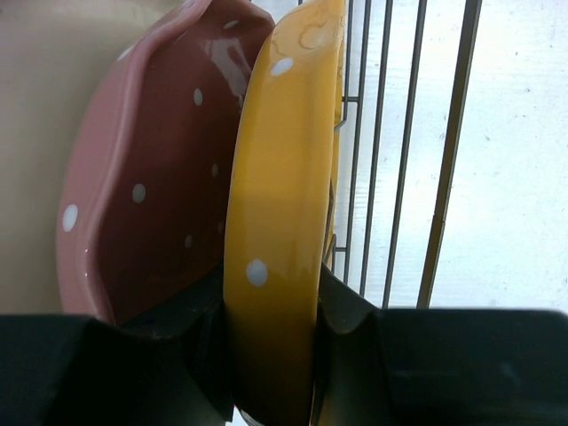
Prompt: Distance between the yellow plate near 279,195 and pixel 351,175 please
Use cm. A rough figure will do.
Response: 19 centimeters or so.

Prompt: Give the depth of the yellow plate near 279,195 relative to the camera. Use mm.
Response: Roughly 85 millimeters from the viewpoint.

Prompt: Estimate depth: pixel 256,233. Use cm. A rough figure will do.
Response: Its depth is about 8 centimeters.

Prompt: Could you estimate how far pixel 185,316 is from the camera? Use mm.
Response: I'd estimate 76 millimeters.

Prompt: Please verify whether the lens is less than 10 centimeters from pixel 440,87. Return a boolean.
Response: false

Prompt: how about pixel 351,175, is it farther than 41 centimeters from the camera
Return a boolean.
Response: false

